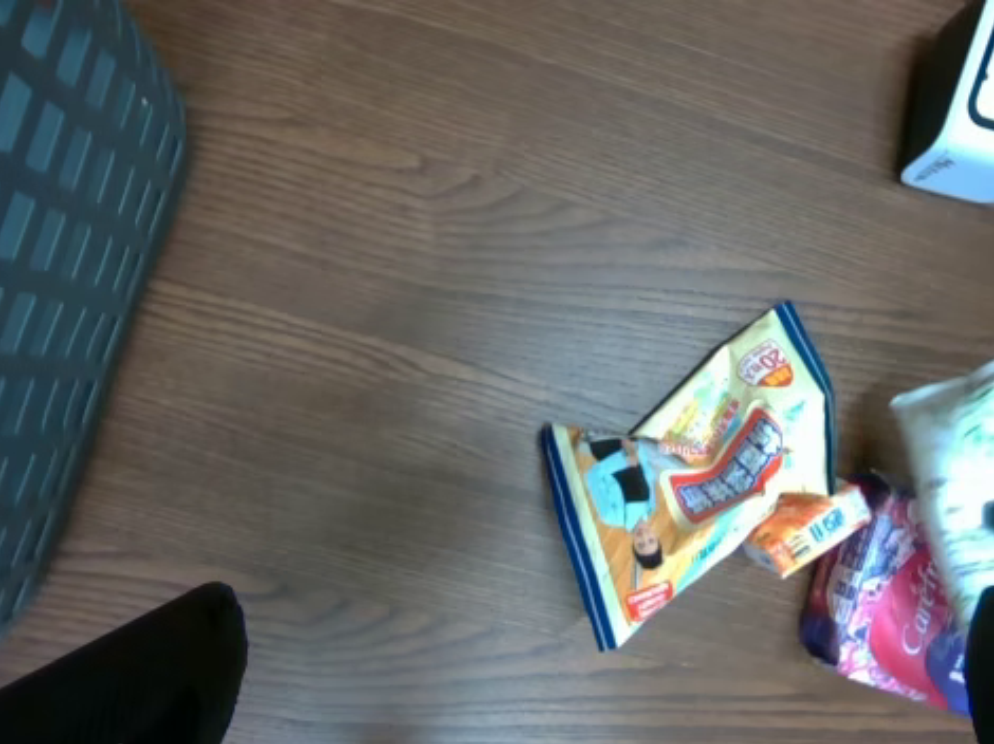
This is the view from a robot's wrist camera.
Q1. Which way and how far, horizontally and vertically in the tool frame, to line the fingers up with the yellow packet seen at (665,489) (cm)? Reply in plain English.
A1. To center the yellow packet seen at (665,489) on the tool axis, the gripper moves 4.2 centimeters right and 17.1 centimeters down.

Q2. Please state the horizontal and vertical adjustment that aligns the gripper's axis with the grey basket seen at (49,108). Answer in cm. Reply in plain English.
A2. Aligning the claw with the grey basket seen at (49,108) in the gripper's own frame takes 22.0 centimeters left and 5.1 centimeters up.

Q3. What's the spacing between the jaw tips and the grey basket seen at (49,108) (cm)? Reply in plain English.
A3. Measured at the fingertips, my distance to the grey basket seen at (49,108) is 31.7 centimeters.

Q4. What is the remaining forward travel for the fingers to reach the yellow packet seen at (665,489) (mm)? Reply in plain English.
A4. The remaining forward travel before the fingers are even with the yellow packet seen at (665,489) is 278 millimeters.

